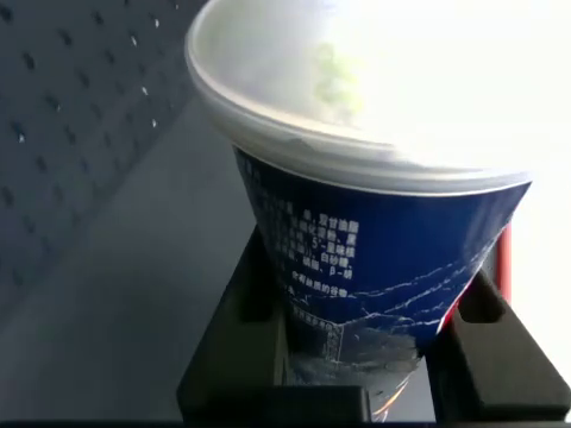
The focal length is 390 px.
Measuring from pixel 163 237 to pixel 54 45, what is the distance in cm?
13.0

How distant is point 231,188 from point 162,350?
0.130 m

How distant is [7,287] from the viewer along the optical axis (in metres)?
0.246

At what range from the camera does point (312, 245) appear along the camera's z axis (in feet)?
0.210

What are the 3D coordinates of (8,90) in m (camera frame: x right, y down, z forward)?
(-0.142, -0.063, 0.215)

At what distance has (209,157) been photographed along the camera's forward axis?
1.096 feet

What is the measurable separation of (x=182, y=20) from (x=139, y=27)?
0.194 ft

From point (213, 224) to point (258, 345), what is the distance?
0.224m

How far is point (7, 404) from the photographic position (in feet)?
0.716

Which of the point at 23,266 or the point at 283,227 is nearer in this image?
the point at 283,227

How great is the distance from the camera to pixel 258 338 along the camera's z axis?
0.075m

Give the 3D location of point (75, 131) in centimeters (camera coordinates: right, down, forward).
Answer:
(-13.5, -5.3, 26.5)

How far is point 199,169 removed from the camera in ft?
1.066

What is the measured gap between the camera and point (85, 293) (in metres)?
0.256

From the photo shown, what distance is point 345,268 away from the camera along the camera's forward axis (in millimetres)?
64

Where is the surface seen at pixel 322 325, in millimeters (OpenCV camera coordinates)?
(8, 22, 78)

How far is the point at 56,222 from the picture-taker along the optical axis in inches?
10.56

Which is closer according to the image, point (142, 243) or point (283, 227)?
point (283, 227)

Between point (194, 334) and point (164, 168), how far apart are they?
0.143 metres

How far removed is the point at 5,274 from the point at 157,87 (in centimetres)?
18.0

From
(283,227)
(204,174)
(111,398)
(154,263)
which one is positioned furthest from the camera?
(204,174)

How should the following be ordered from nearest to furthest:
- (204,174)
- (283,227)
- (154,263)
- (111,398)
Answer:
1. (283,227)
2. (111,398)
3. (154,263)
4. (204,174)

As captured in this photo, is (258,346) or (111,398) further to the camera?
(111,398)
